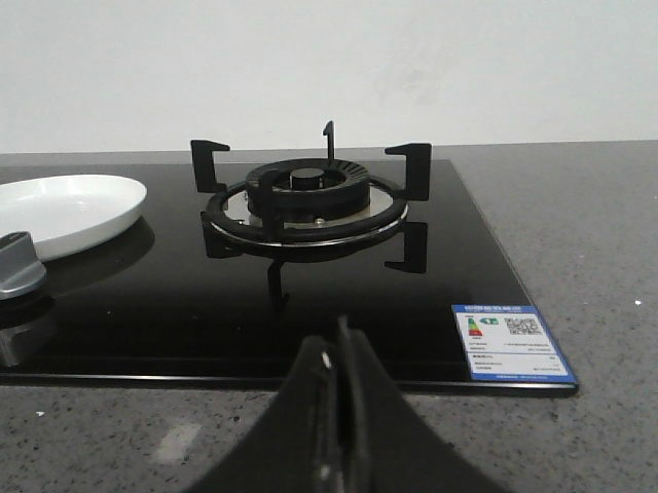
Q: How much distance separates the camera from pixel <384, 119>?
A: approx. 701 mm
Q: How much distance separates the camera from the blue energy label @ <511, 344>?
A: approx. 255 mm
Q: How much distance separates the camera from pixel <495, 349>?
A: approx. 252 mm
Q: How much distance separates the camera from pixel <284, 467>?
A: approx. 66 mm
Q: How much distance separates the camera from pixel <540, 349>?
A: approx. 250 mm
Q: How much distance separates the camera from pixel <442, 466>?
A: approx. 66 mm
